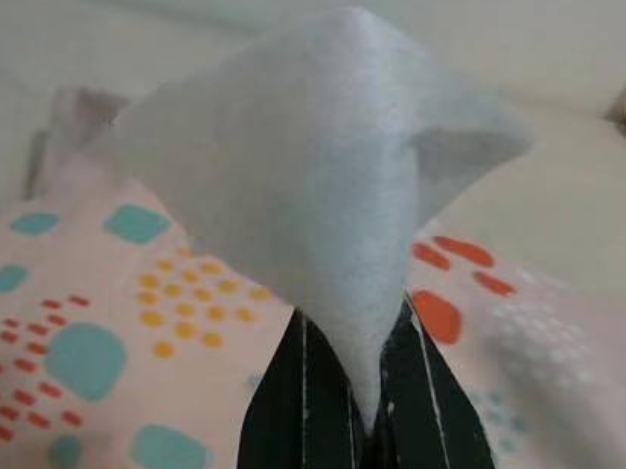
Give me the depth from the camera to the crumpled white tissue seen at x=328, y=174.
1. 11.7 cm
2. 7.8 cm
2. 7.8 cm

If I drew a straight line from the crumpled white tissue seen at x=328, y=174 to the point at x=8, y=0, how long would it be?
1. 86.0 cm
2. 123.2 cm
1. 86.0 cm

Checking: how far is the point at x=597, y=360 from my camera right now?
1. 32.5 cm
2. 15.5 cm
1. 32.5 cm

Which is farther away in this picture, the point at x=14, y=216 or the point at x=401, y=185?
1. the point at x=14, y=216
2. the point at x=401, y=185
1. the point at x=14, y=216

